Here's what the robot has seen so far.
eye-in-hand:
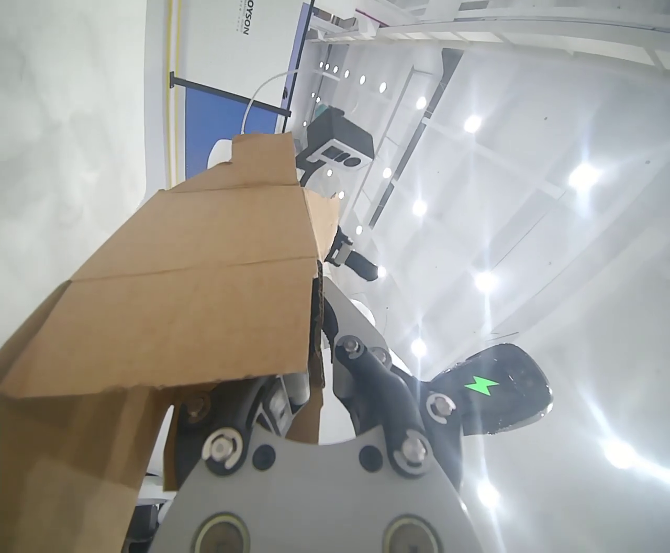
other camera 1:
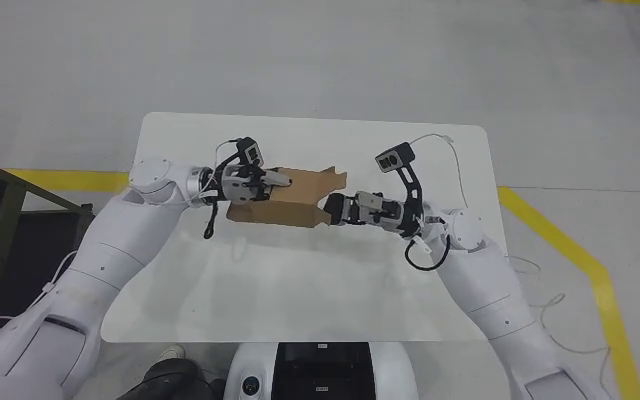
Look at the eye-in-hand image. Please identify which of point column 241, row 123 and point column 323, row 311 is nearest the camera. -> point column 323, row 311
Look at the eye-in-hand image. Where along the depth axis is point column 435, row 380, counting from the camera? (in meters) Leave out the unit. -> 0.574
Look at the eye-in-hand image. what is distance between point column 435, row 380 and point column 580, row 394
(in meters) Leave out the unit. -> 4.253
